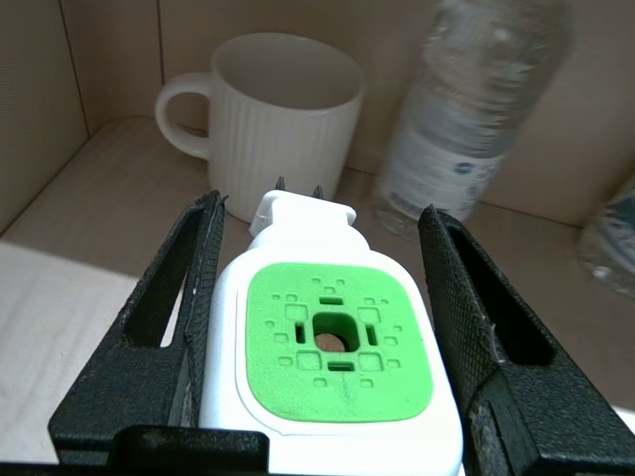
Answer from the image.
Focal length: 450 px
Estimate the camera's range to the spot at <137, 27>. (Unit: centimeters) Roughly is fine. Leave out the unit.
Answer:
30
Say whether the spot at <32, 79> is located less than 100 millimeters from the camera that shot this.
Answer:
no
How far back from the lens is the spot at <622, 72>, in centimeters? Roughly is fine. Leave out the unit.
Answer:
27
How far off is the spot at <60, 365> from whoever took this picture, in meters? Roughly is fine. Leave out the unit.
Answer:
0.24
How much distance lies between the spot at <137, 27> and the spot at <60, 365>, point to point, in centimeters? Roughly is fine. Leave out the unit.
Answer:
23
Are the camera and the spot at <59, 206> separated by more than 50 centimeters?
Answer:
no
